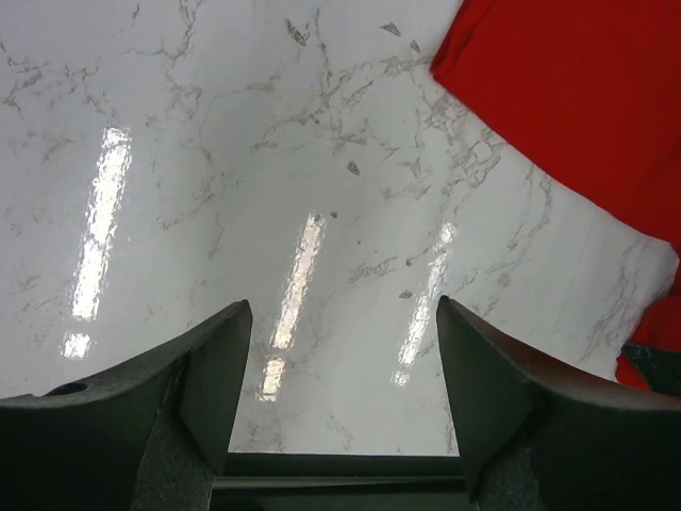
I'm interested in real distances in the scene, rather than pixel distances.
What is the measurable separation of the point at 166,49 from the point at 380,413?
0.962 feet

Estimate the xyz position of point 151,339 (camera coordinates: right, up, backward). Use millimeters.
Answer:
(-122, -51, -259)

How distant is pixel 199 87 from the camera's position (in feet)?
0.772

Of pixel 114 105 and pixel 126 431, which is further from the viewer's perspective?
pixel 114 105

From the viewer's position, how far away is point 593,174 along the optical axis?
35.1 cm

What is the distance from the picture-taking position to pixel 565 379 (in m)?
0.079

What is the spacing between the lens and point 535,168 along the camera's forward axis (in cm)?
33.5

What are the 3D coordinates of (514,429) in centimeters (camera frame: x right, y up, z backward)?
(3.3, -3.3, -8.0)

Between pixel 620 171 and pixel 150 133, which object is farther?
pixel 620 171

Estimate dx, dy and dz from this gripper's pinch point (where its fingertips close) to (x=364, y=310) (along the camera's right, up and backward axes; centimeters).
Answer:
(1.5, -2.1, -15.9)

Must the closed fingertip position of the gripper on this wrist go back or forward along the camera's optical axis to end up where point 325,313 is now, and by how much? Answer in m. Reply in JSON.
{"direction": "forward", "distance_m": 0.148}

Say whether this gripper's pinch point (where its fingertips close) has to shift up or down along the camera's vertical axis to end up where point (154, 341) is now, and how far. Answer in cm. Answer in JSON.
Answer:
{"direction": "down", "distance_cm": 3.4}

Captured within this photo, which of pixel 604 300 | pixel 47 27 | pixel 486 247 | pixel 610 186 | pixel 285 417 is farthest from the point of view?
pixel 604 300

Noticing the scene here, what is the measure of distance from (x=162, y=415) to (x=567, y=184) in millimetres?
358

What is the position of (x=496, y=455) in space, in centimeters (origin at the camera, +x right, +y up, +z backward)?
(3.3, -4.3, -9.0)

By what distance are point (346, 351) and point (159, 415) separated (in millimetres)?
241

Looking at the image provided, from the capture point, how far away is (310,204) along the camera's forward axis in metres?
0.275

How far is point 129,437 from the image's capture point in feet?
0.218

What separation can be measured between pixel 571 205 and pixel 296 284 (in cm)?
24.9

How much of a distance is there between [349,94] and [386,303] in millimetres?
150

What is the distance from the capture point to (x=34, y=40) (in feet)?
0.671

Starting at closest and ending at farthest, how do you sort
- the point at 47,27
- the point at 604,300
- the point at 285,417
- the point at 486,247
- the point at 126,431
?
the point at 126,431 < the point at 47,27 < the point at 285,417 < the point at 486,247 < the point at 604,300

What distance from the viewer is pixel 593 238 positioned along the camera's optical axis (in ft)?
1.238

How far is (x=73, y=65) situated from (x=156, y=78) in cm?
3.9

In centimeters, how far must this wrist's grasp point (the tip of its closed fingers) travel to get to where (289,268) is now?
13.7

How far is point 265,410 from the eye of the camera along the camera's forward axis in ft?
0.982

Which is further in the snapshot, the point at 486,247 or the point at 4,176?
the point at 486,247
